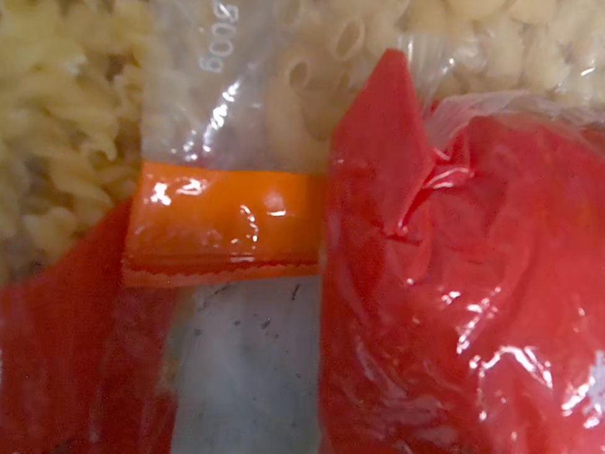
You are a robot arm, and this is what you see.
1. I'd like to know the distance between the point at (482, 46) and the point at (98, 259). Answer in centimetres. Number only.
10
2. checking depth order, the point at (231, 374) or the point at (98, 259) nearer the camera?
point at (98, 259)
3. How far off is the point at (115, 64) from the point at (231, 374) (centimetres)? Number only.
7
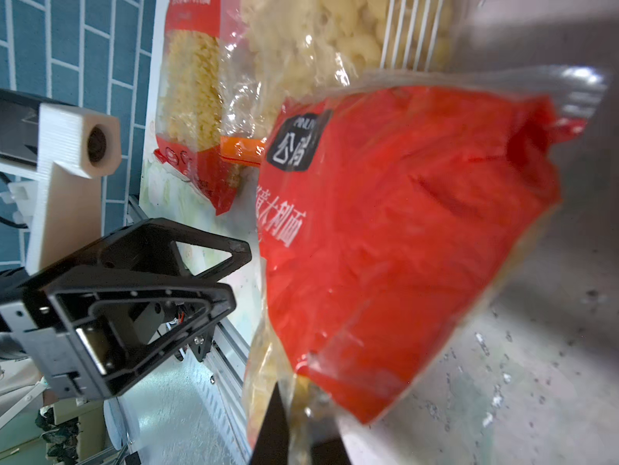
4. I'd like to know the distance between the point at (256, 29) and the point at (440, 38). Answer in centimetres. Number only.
12
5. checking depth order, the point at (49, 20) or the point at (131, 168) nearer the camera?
point at (49, 20)
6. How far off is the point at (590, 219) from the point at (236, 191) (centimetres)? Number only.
26
